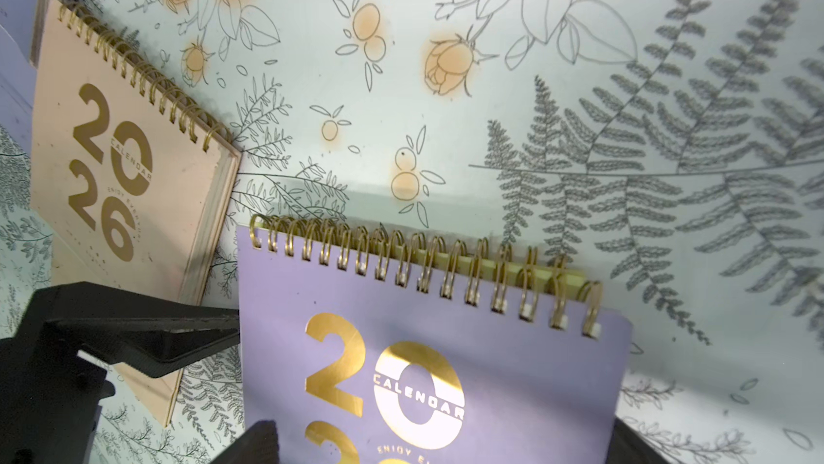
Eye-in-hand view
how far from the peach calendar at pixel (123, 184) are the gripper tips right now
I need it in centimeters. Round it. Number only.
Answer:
22
